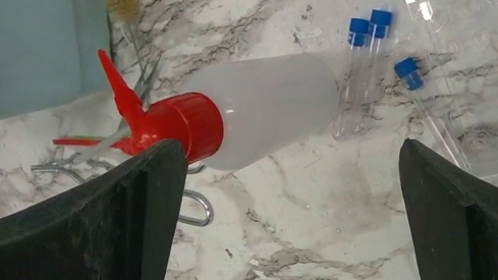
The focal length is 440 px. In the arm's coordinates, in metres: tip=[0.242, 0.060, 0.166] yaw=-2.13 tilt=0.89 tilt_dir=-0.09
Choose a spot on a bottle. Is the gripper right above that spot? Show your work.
Bottle: pixel (251, 105)
Where the gripper would land: (416, 97)
Gap right in the picture ≈ -0.061 m
Gap up in the picture ≈ 0.003 m
Picture right, in the arm's axes = (cos(yaw), sin(yaw)) = (cos(-2.13), sin(-2.13)) = (-0.531, -0.848)
Picture up, in the arm's axes = (-sin(yaw), cos(yaw)) = (0.848, -0.531)
Move = gap right * picture right + gap up * picture up = -0.061 * (-0.531, -0.848) + 0.003 * (0.848, -0.531) = (0.035, 0.050) m
Target = tip + move = (0.242, 0.060) + (0.035, 0.050) = (0.277, 0.110) m
Length of the move = sqrt(0.035^2 + 0.050^2) = 0.061 m
Lined up (within 0.02 m)? 0.061 >= 0.02, so no
